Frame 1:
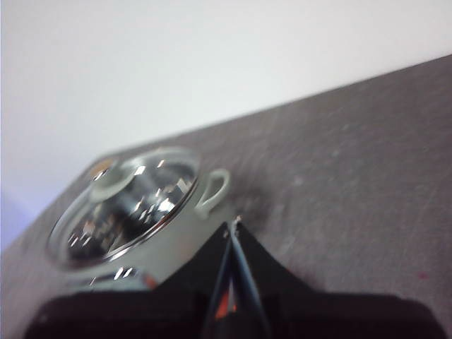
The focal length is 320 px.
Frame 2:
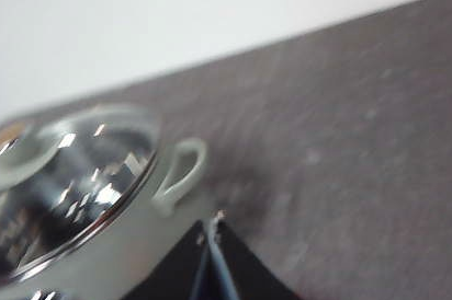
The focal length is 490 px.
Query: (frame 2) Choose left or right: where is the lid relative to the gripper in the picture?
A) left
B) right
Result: A
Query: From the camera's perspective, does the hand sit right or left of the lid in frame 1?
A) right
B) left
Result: A
